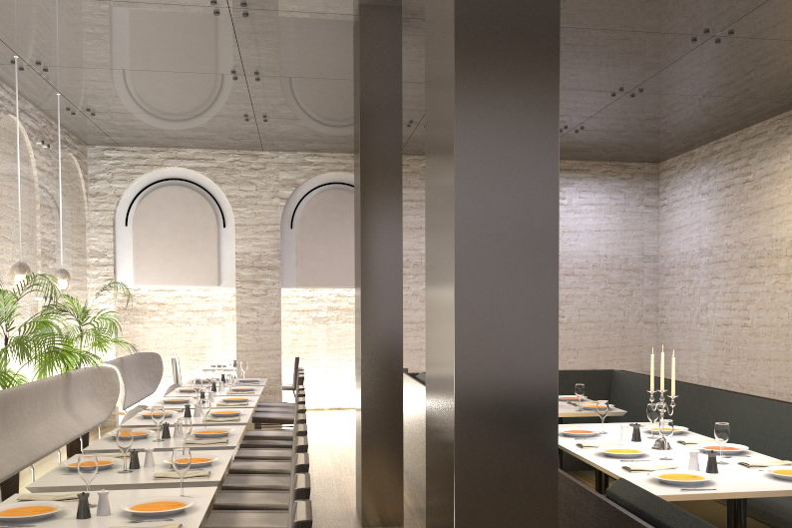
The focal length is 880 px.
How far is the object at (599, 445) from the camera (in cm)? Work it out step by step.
Opposite edges: (575, 445), (622, 445)
True size ≈ 29.7 cm
Size in pixels = 622 - 575 = 47 px
Distance = focal length * true size / size in pixels = 880 * 29.7 / 47 = 556.1 cm
